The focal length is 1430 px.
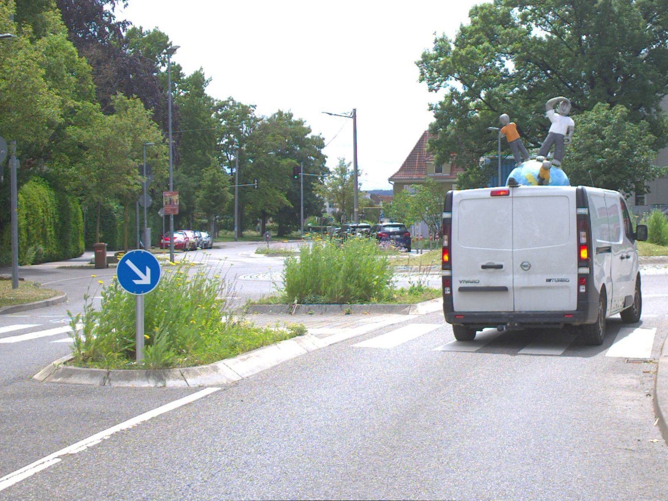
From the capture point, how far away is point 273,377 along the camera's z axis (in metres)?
13.7

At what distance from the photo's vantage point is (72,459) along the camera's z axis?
8974 millimetres

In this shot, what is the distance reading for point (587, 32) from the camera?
72965mm

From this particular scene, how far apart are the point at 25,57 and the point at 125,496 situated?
21.7 meters

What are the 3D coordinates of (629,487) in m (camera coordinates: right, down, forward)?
(1.73, 1.38, 8.37)

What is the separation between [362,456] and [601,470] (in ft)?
4.99

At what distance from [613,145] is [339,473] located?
56.4 m

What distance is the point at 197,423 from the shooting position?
10.7 metres

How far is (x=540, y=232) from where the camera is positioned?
1662 cm

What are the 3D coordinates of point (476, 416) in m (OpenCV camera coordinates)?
(1.13, 1.30, 11.33)

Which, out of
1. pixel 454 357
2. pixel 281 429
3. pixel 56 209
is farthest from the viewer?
pixel 56 209

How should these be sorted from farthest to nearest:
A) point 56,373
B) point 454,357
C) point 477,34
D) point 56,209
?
point 477,34
point 56,209
point 454,357
point 56,373

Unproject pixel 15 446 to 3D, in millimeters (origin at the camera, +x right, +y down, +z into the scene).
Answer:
(-2119, 1293, 9530)

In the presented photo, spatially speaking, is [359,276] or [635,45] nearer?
[359,276]

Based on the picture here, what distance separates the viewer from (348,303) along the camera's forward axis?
23673 millimetres

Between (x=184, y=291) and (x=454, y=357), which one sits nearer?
(x=184, y=291)

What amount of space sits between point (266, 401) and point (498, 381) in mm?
2753

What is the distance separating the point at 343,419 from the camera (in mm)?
11028

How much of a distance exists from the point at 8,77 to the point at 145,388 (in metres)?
18.4

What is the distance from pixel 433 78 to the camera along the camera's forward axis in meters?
76.3

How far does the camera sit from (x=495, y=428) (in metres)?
10.8

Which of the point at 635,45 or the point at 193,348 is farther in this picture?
the point at 635,45

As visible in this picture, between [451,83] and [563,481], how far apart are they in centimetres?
6893
